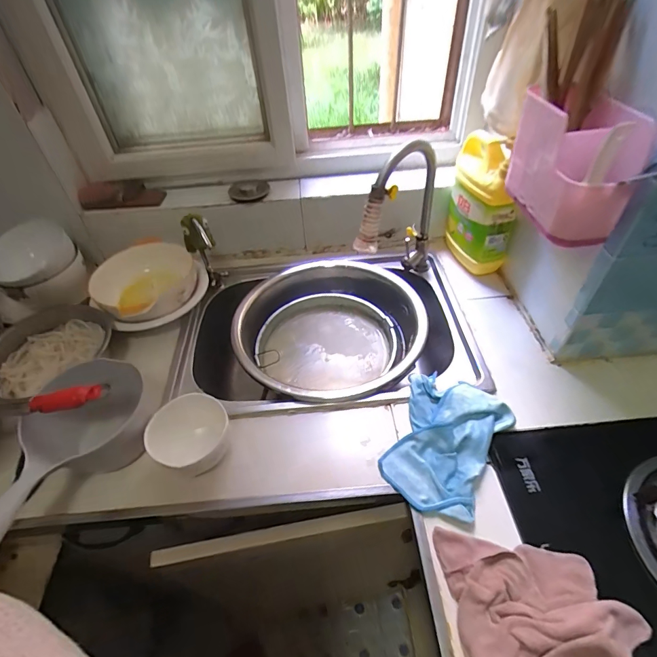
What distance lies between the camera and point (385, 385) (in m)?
0.59

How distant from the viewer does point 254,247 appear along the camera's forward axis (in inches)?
32.50

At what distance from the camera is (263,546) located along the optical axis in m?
0.53

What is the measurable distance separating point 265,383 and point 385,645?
742 mm

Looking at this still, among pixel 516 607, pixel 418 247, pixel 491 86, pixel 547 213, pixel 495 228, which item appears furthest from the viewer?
pixel 418 247

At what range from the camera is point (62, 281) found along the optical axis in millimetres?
704

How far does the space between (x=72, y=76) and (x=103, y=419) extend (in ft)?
1.72

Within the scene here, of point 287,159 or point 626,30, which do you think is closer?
point 626,30

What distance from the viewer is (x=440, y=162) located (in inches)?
31.37

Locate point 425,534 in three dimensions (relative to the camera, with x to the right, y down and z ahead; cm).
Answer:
(11.7, 24.7, 46.5)

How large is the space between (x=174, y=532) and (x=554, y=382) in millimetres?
647

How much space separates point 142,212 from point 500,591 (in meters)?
0.81

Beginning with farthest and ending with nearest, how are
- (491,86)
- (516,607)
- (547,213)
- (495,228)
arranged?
(495,228) → (491,86) → (547,213) → (516,607)

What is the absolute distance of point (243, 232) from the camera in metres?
0.80

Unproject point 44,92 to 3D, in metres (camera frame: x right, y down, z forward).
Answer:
(-0.441, -0.366, 0.601)

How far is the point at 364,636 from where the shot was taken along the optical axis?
90.4cm

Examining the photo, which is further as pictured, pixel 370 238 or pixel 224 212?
pixel 224 212

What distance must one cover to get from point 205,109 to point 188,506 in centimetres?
70.2

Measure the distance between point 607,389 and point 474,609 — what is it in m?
0.39

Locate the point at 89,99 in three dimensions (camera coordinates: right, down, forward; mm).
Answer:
(-381, -365, 617)

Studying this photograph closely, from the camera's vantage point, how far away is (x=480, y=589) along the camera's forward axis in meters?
0.41

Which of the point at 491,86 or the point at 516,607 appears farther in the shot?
the point at 491,86

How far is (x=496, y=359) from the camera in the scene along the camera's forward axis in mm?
674
